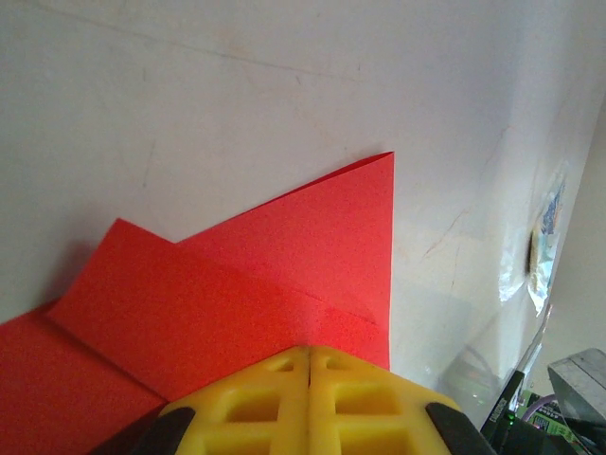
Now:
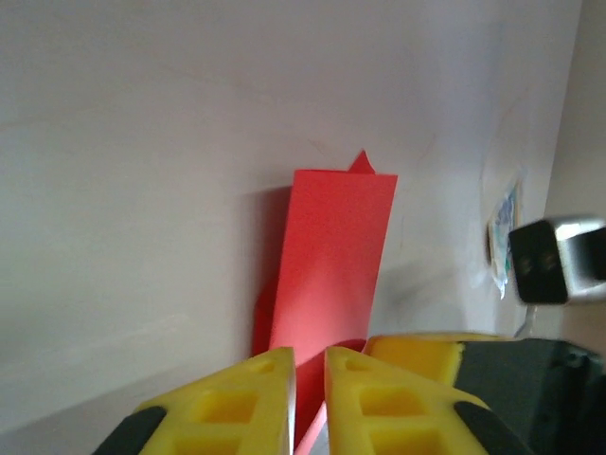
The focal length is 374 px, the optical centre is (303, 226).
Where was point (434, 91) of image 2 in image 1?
[510, 68]
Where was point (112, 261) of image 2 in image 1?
out of view
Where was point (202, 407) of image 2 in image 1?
on the gripper
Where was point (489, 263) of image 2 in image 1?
[526, 275]
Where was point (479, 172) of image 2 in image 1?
[534, 173]
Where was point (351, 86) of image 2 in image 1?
[421, 60]
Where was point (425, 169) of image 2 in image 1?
[488, 177]
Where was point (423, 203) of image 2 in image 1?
[481, 221]
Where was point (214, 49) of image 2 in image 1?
out of view
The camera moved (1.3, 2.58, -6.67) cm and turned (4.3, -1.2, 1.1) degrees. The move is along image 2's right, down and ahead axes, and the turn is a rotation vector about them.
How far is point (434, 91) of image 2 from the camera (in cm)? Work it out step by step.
Match in image 1: (510, 68)
Lens distortion: small
Corrected for the turn = (510, 68) rotated by (-4.3, 1.2, -1.1) degrees = (511, 95)
Disparity in x = 511 - 434 = 77 px
Pixels from centre = 511 - 303 = 208 px
Depth = (focal length * move right - pixels from centre * move ahead) / disparity = (374 * 1.3 - 208 * (-6.67)) / 77 = (486.2 - (-1387.36)) / 77 = 1873.56 / 77 = 24.3 cm
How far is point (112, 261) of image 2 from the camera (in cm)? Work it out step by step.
Match in image 1: out of view, so can't triangulate
Depth ~ 11.0 cm
